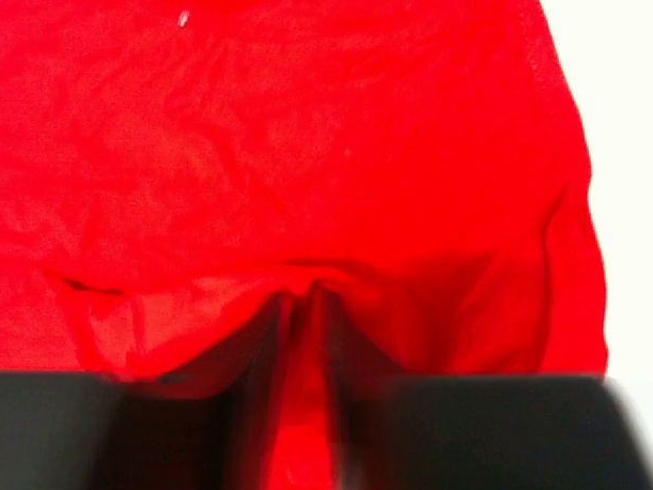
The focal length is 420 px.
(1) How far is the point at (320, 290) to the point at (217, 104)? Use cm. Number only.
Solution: 9.3
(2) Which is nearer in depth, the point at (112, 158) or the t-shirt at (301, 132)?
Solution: t-shirt at (301, 132)
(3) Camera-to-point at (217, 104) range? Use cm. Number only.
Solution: 18.4
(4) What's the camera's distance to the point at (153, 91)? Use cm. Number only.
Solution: 19.3
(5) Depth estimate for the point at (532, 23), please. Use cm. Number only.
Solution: 14.9
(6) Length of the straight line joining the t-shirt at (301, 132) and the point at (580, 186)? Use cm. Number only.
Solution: 10.6
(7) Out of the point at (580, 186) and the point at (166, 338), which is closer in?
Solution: point at (580, 186)
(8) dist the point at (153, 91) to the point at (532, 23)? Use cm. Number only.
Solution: 16.0
